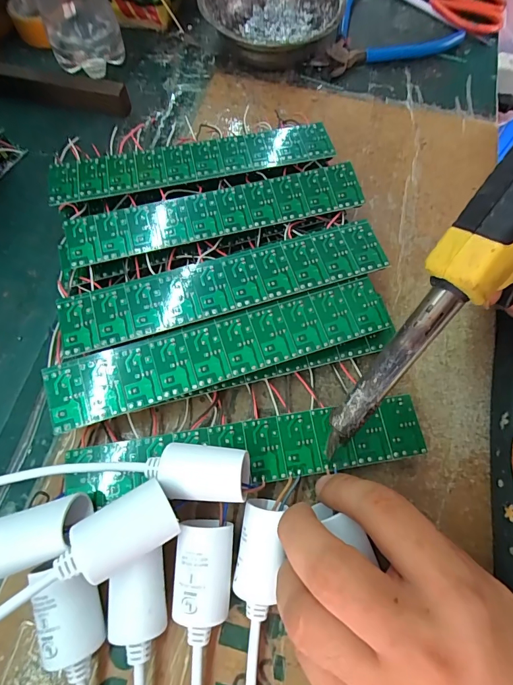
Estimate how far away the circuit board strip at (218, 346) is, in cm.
22.2
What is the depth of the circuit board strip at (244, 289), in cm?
23.2
